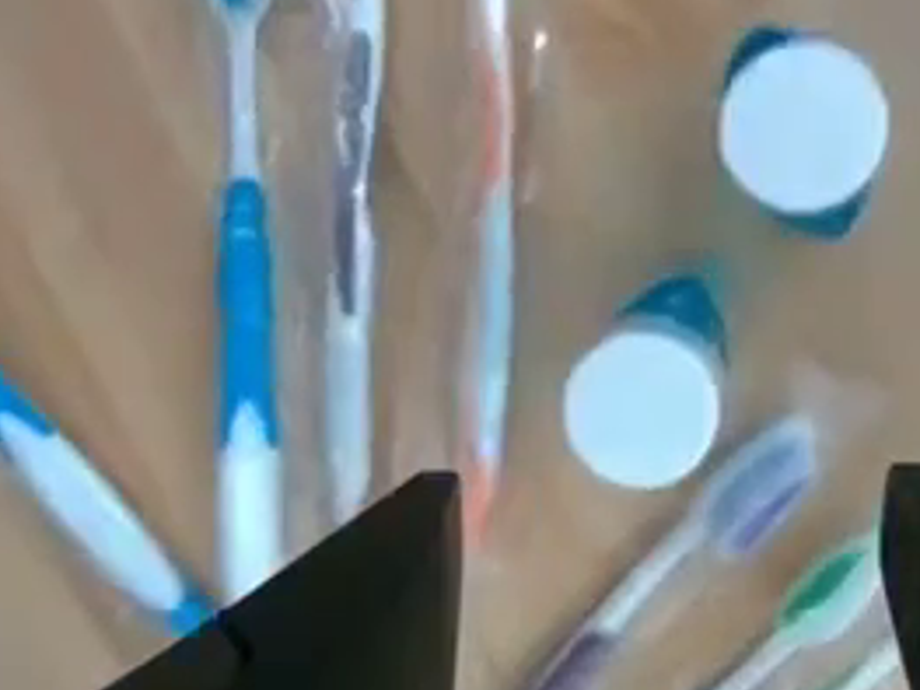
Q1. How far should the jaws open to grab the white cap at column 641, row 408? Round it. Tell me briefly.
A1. The real width of the white cap at column 641, row 408 is roughly 1 inch.

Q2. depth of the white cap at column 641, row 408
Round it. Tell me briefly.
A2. Measured from the camera, the white cap at column 641, row 408 is 6 inches away.

